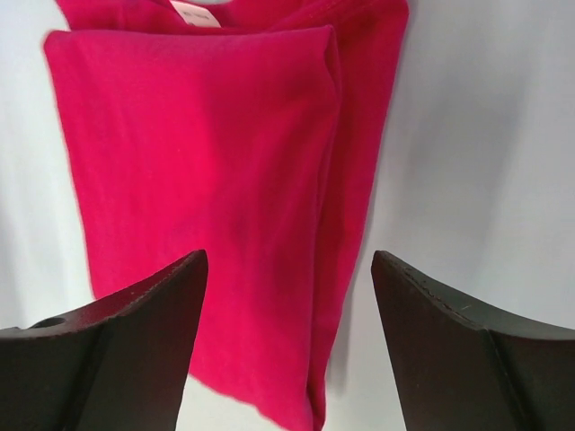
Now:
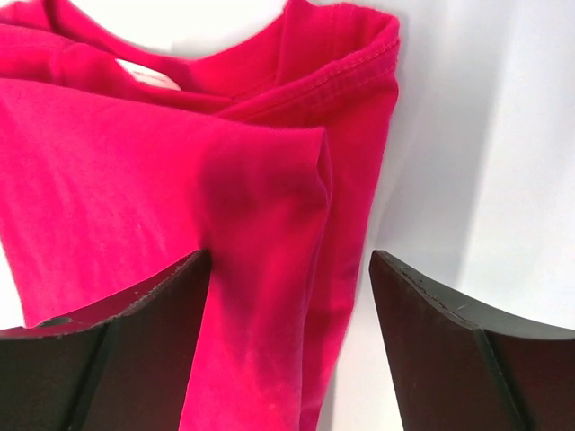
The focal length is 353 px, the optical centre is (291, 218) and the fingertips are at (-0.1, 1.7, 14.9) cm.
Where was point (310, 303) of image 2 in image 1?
[321, 214]
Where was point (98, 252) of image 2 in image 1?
[147, 179]
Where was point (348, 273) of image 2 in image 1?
[361, 186]
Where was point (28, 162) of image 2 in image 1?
[95, 102]
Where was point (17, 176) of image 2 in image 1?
[87, 116]
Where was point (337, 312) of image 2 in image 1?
[350, 228]
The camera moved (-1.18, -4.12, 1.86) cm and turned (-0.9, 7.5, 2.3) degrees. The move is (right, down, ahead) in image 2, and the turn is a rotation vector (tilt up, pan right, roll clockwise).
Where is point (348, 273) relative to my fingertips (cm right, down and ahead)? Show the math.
Match in image 1: (361, 186)
Lens distortion: small
Without the rotation = (361, 186) rotated by (0.9, -7.5, -2.3) degrees = (313, 179)
Parallax in y = 179 − 273 = -94 px
Pixels from centre = 179 − 218 = -39 px
Depth = (focal length × move down − pixels from centre × move ahead) ÷ parallax = (353 × (-4.12) − (-39) × 1.86) ÷ (-94) = (-1454.36 − (-72.54)) ÷ (-94) = -1381.82 ÷ (-94) = 14.7 cm
Right of the camera = (x − centre x) × depth ÷ focal length = (348 − 291) × 14.7 ÷ 353 = 2.4 cm
Down from the camera = (y − centre y) × depth ÷ focal length = (273 − 218) × 14.7 ÷ 353 = 2.3 cm
Offset = (right, down, depth) − fingertips = (2.4, 2.3, 14.7) − (-0.1, 1.7, 14.9) = (2.5, 0.6, -0.2) cm
Would the fingertips close on that exact spot? maybe
